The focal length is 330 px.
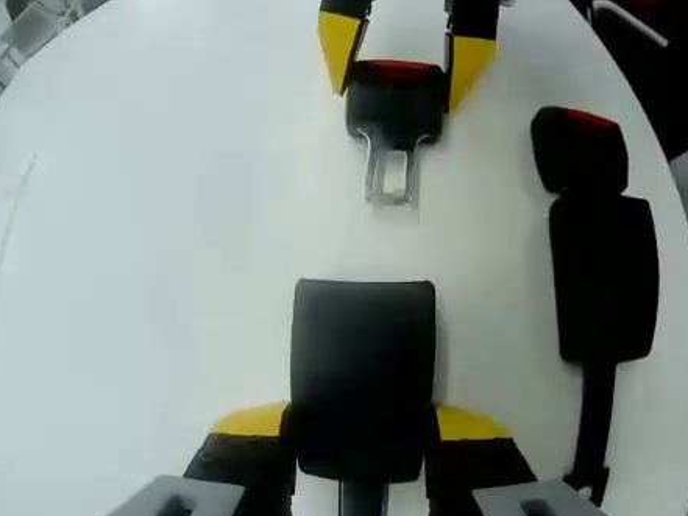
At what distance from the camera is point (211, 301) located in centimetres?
13.9

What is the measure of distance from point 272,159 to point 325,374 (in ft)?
0.361

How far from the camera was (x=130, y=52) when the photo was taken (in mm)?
224

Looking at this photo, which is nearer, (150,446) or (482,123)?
(150,446)

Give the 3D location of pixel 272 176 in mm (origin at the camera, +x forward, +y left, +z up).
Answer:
(156, 35, 40)

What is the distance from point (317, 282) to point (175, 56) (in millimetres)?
233

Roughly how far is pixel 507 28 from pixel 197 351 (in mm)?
290

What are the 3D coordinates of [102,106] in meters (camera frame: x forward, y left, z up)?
(0.201, 0.206, 0.125)

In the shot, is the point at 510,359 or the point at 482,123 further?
the point at 482,123

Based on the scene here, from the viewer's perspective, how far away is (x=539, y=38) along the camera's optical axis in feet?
0.582

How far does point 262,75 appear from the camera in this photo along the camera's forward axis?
181mm

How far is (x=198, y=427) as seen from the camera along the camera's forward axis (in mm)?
122

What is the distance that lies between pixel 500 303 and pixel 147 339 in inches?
6.40

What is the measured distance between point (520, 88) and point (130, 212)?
244 mm

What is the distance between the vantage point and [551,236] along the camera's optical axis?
4.90 inches

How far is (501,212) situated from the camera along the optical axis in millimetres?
139

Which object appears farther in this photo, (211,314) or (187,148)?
(187,148)

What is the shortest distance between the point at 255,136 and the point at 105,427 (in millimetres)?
180

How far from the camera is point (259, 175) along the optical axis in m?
0.157

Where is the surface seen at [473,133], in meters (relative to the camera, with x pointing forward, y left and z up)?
(0.153, -0.067, 0.065)

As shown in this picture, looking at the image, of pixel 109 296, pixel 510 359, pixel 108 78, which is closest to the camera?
pixel 510 359

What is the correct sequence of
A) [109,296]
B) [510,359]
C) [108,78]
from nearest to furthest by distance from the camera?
[510,359] < [109,296] < [108,78]

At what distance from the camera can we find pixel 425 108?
147 millimetres
